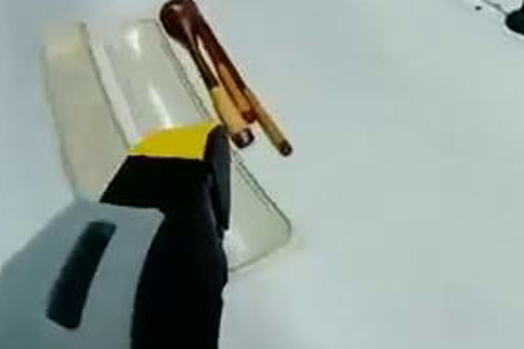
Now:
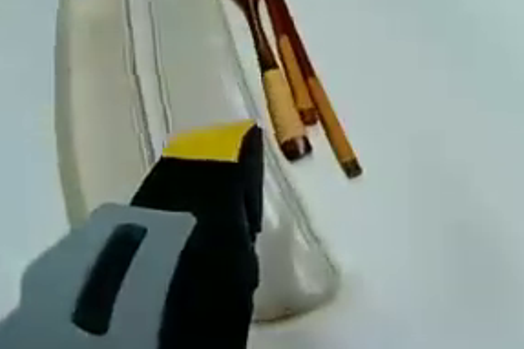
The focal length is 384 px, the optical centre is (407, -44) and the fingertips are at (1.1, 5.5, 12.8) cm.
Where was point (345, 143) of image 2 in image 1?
[277, 131]
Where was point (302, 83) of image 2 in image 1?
[239, 94]
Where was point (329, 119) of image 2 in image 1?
[263, 117]
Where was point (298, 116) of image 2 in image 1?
[241, 116]
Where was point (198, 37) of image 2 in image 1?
[154, 69]
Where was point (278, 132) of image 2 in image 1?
[227, 129]
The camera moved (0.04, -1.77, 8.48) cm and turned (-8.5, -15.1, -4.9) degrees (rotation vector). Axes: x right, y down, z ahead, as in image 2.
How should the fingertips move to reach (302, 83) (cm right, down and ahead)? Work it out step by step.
Same point in image 1: (239, 94)
Lens distortion: too large to triangulate
Estimated depth: about 20.2 cm
Right of the camera: about -5.9 cm
Down from the camera: about 7.1 cm
Offset = (right, down, depth) - fingertips = (-5.9, 7.1, 20.2) - (1.1, 5.5, 12.8) = (-7.0, 1.6, 7.4) cm
Is that point where the fingertips would close? no
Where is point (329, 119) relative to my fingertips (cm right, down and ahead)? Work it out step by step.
Same point in image 1: (263, 117)
Lens distortion: too large to triangulate
Estimated depth: about 18.7 cm
Right of the camera: about -4.1 cm
Down from the camera: about 8.6 cm
Offset = (right, down, depth) - fingertips = (-4.1, 8.6, 18.7) - (1.1, 5.5, 12.8) = (-5.2, 3.1, 5.9) cm
Is that point where the fingertips would close? no
